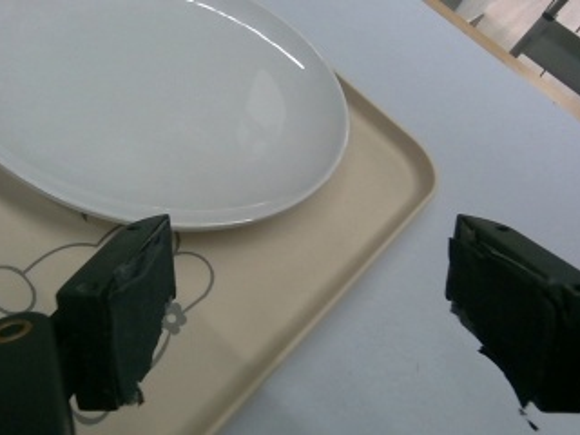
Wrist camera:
Operator: Check which of the plate @ x=140, y=109 and point x=0, y=254 is farther from the camera.
Robot: plate @ x=140, y=109
Operator: I want to know how far point x=35, y=135 is from the camera. Give it in mm. Number only.
Robot: 181
Operator: How much distance separates the camera from point x=258, y=173? Give it in mm. Number only.
Robot: 213
Operator: Point x=84, y=147 and the plate @ x=140, y=109: distance? Give it in mm. Number only.
Robot: 39
Operator: Can you estimate how far point x=0, y=254 is from point x=258, y=173? Give it in mm. Number only.
Robot: 121
Operator: Which one is closer up, point x=274, y=390 or point x=376, y=147?
Robot: point x=274, y=390
